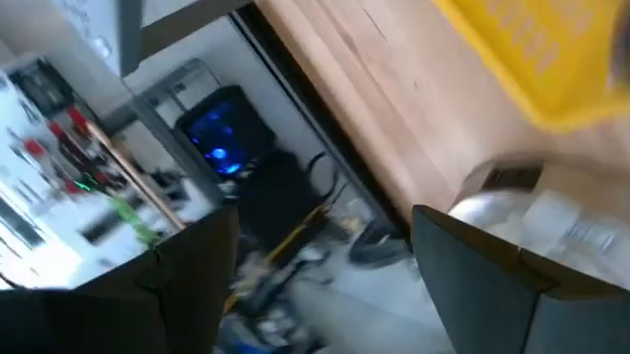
Q1. Which direction, up or down in its own view, must the hand go to point right at the yellow bin at (530,40)?
A1. up

Q2. how much further does the gripper need to advance to be level with the yellow bin at (530,40)
Measure in centimeters.
A2. 4.0

Q3. side-to-side offset of the yellow bin at (530,40) from fingertips
Measure in centimeters. Count left as positive.
A3. -7.7

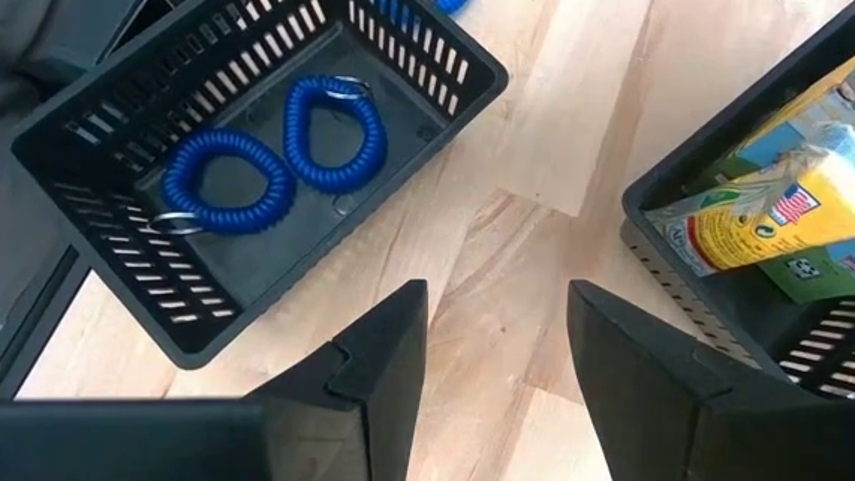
Q4. how much further does the gripper need to advance to be level with the yellow-green crayon box at (795,212)
Measure in centimeters.
A4. 4.1

Q5. side-to-side offset of the yellow-green crayon box at (795,212) from fingertips
Measure in centimeters. Count left as positive.
A5. -9.1

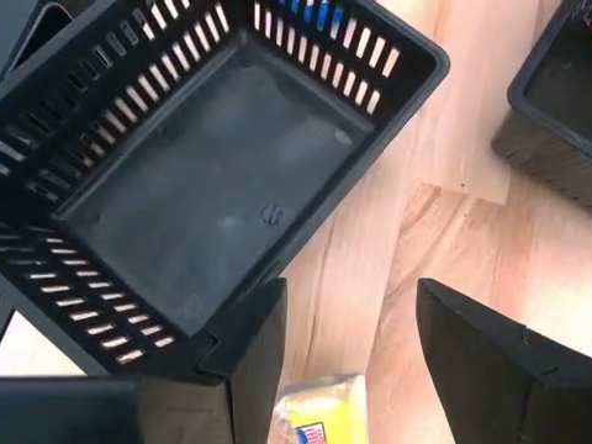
Q6. how much further does the gripper need to advance to be level with the empty basket at (176,185)
Measure in centimeters.
A6. 8.0

Q7. side-to-side offset of the empty basket at (176,185) from fingertips
Measure in centimeters. Use signs: + is left.
A7. 7.6

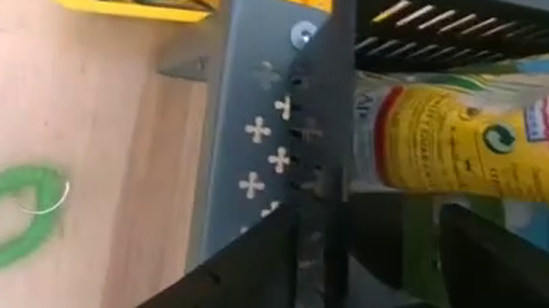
Q8. how much further does the gripper need to advance to be level with the black perforated bin at (455,12)
Measure in centimeters.
A8. 3.2

Q9. side-to-side offset of the black perforated bin at (455,12) from fingertips
Measure in centimeters. Count left as positive.
A9. -2.2

